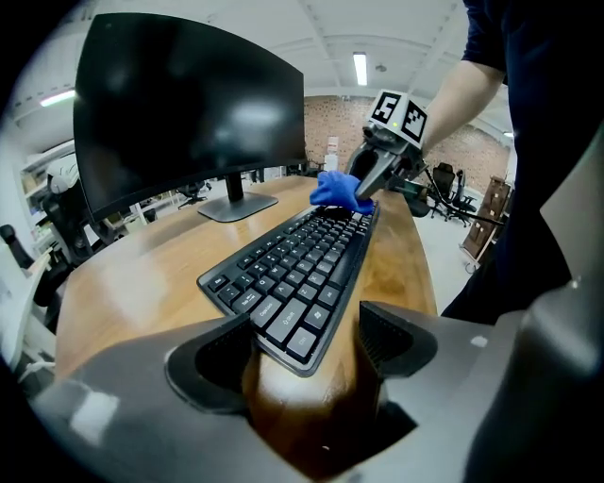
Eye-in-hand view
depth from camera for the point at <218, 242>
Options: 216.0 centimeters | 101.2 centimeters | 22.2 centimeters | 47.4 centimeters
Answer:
22.2 centimeters
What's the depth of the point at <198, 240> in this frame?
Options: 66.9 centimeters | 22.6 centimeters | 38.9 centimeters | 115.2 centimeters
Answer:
22.6 centimeters
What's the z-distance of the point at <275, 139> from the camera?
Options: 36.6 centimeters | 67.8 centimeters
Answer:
36.6 centimeters
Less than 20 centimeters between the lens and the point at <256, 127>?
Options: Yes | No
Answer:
No
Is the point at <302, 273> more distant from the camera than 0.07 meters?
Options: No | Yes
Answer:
Yes
